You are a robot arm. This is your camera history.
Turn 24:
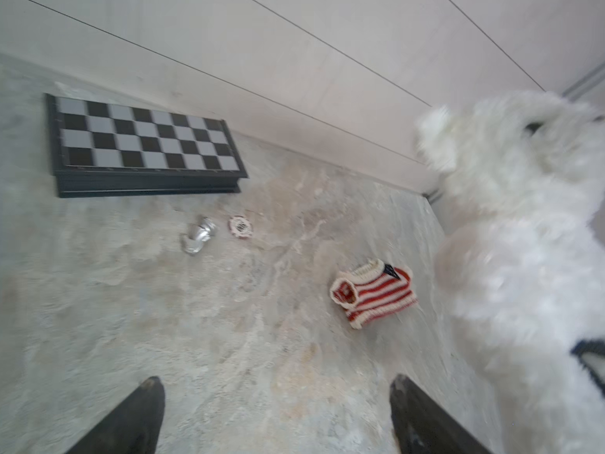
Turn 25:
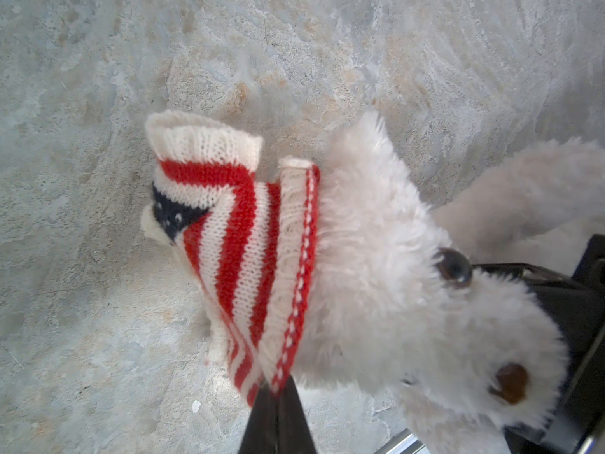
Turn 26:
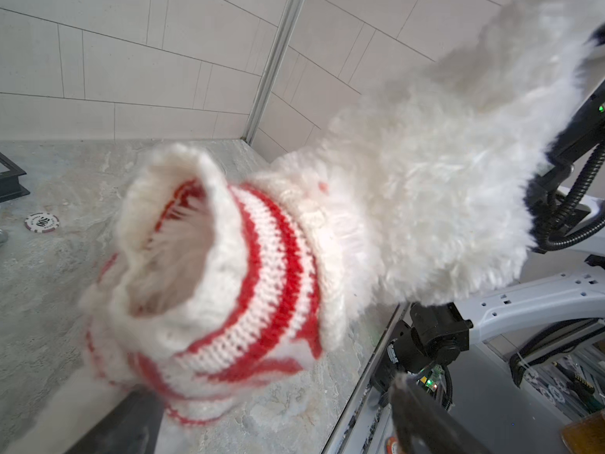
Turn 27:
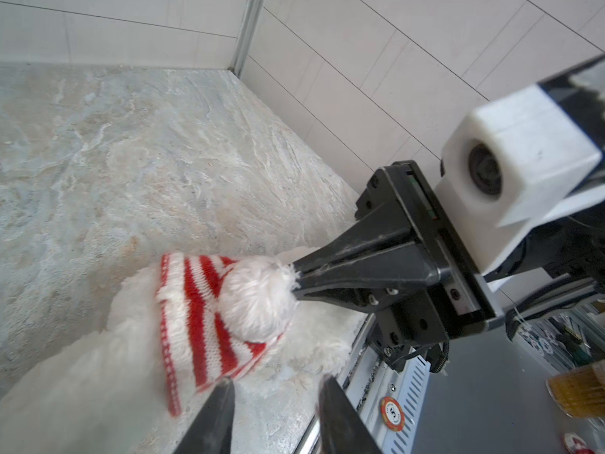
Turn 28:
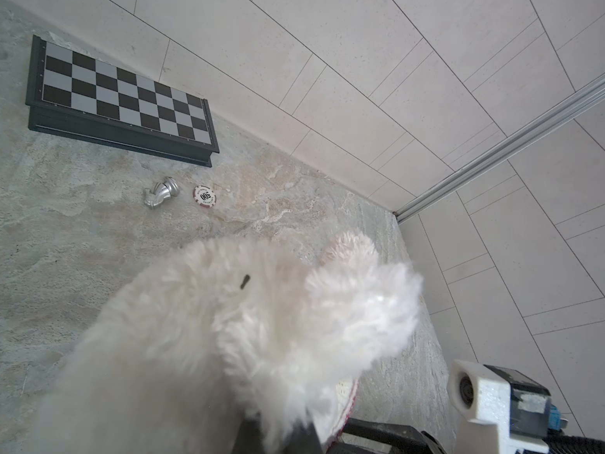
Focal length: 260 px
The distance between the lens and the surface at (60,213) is 0.28 m.
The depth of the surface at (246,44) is 0.49 m.
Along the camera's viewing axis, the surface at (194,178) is 0.43 m out.
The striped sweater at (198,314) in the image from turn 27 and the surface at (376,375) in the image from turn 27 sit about 0.36 m from each other.
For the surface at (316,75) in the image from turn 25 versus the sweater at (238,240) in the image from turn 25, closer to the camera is the sweater at (238,240) in the image from turn 25.
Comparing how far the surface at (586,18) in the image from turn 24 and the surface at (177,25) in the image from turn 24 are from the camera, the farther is the surface at (586,18) in the image from turn 24.
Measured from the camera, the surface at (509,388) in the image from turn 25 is 0.09 m away.
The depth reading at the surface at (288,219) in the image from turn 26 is 0.09 m.
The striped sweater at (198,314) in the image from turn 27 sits 0.13 m from the camera.
